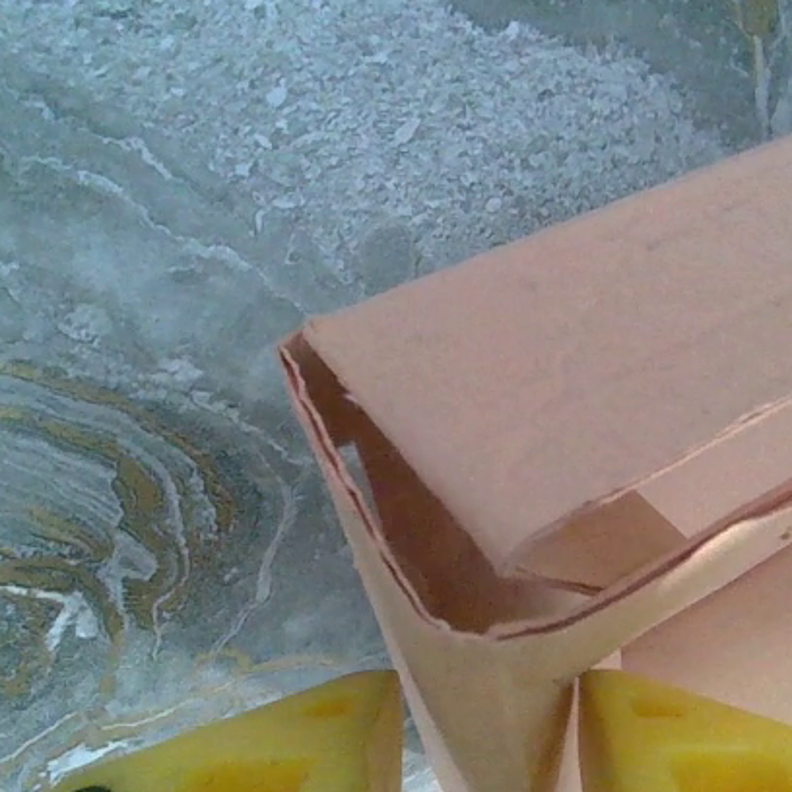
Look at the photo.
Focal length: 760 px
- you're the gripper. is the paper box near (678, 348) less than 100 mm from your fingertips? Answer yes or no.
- yes
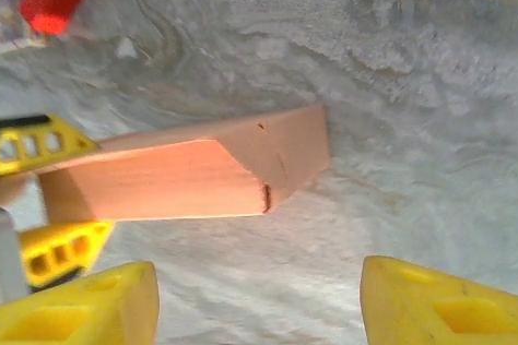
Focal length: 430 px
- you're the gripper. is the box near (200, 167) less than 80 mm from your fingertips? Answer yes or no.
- no
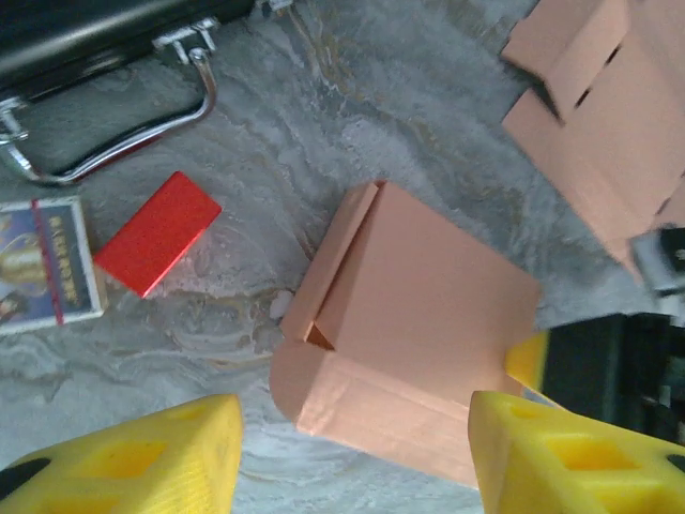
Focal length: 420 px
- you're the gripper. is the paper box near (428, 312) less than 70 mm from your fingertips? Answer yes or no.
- no
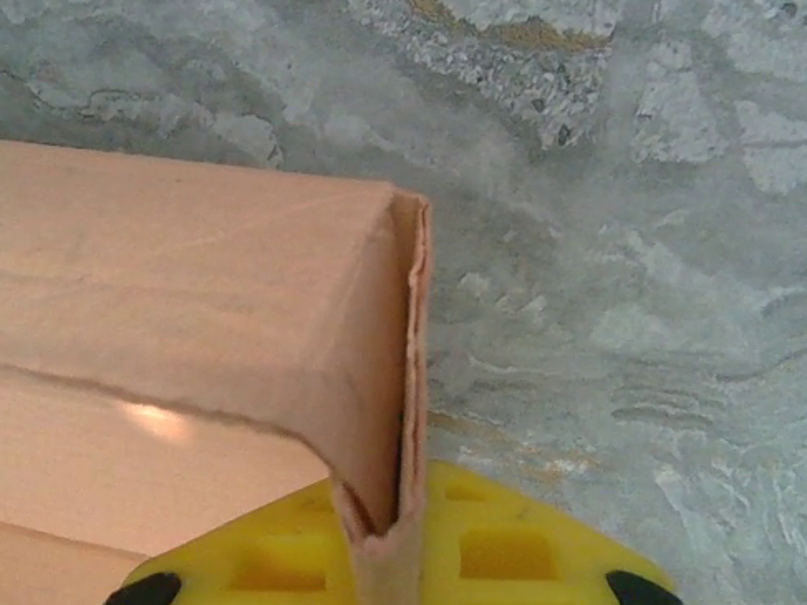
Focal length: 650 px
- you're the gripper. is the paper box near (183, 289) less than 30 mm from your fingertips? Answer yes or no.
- no
